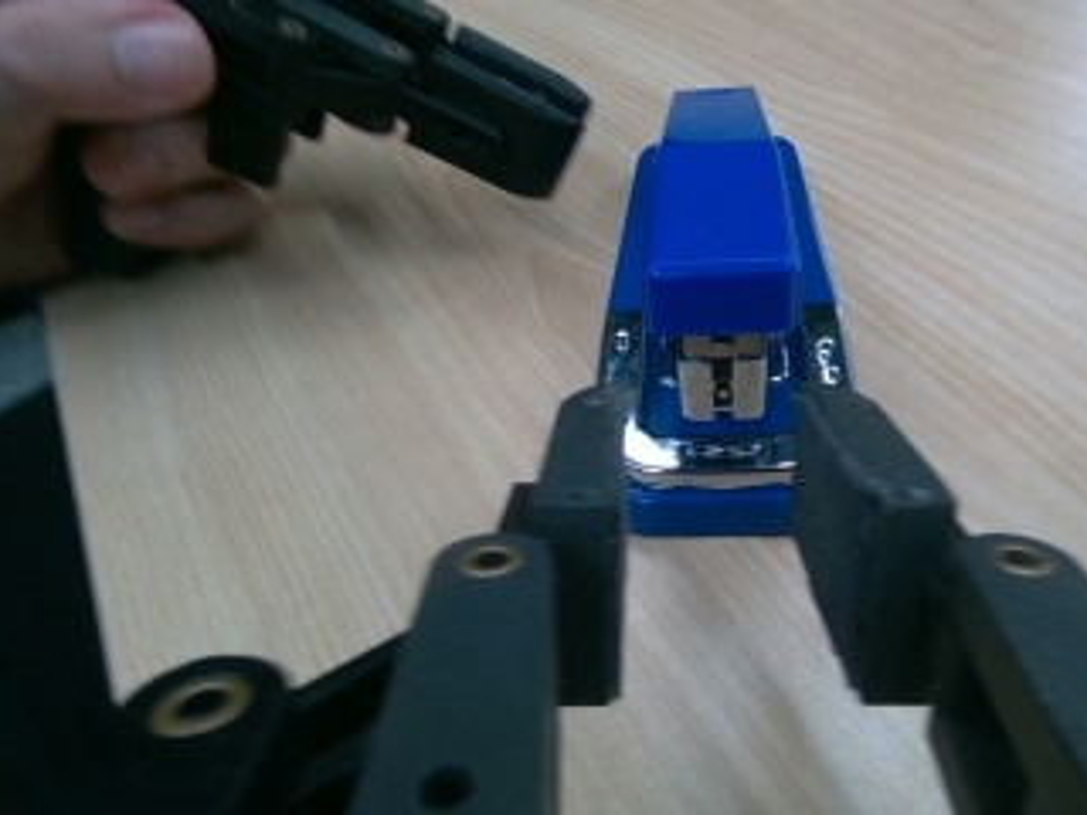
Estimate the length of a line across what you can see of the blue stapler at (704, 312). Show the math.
Actual span ≈ 5.1 cm
Edges: (609, 312), (833, 312)
Span in pixels = 833 - 609 = 224 px
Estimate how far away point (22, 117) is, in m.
0.159
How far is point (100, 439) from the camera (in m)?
0.183
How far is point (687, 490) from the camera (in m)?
0.145
